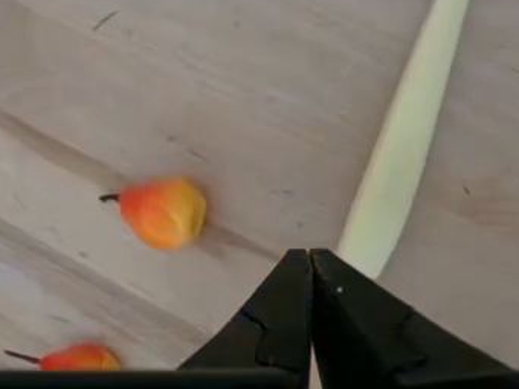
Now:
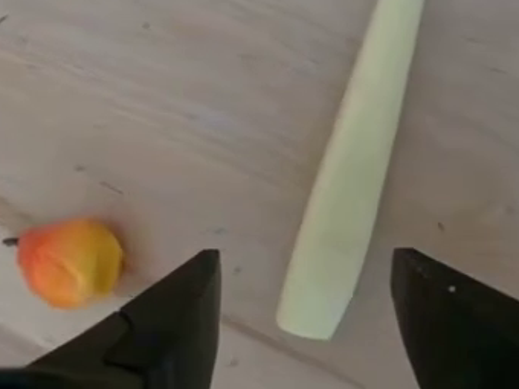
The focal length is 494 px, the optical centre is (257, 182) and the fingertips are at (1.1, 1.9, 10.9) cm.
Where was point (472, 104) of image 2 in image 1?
[496, 96]
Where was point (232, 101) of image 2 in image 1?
[304, 87]
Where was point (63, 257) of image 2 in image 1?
[170, 208]
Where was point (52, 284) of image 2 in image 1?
[158, 231]
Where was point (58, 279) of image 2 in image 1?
[164, 227]
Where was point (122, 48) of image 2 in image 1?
[215, 41]
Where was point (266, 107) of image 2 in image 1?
[332, 93]
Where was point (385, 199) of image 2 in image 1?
[424, 169]
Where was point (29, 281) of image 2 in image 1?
[136, 228]
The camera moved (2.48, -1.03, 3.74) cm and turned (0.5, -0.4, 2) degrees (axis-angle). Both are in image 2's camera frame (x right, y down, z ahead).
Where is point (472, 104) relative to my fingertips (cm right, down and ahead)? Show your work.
Same point in image 1: (496, 96)
Lens distortion: small
Without the rotation = (496, 96) rotated by (-0.5, 0.4, -2) degrees = (497, 92)
Disparity in x = 497 - 472 = 25 px
Pixels from centre = 497 - 257 = 240 px
Depth = (focal length × move right - pixels from centre × move ahead) / disparity = (494 × 2.48 - 240 × 3.74) / 25 = (1225.12 - 897.6) / 25 = 327.52 / 25 = 13.1 cm
Right of the camera = (x - centre x) × depth / focal length = (472 - 257) × 13.1 / 494 = 5.7 cm
Down from the camera = (y - centre y) × depth / focal length = (104 - 182) × 13.1 / 494 = -2.1 cm
Offset = (right, down, depth) - fingertips = (5.7, -2.1, 13.1) - (1.1, 1.9, 10.9) = (4.6, -4.0, 2.2) cm
Between the fingers? no
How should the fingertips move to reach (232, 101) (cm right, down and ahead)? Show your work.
Same point in image 1: (304, 87)
Lens distortion: small
Without the rotation = (304, 87) rotated by (-0.5, 0.4, -2) degrees = (304, 90)
Disparity in x = 304 - 232 = 72 px
Pixels from centre = 304 - 257 = 47 px
Depth = (focal length × move right - pixels from centre × move ahead) / disparity = (494 × 2.48 - 47 × 3.74) / 72 = (1225.12 - 175.78) / 72 = 1049.34 / 72 = 14.6 cm
Right of the camera = (x - centre x) × depth / focal length = (232 - 257) × 14.6 / 494 = -0.7 cm
Down from the camera = (y - centre y) × depth / focal length = (101 - 182) × 14.6 / 494 = -2.4 cm
Offset = (right, down, depth) - fingertips = (-0.7, -2.4, 14.6) - (1.1, 1.9, 10.9) = (-1.8, -4.3, 3.7) cm
Between the fingers? no
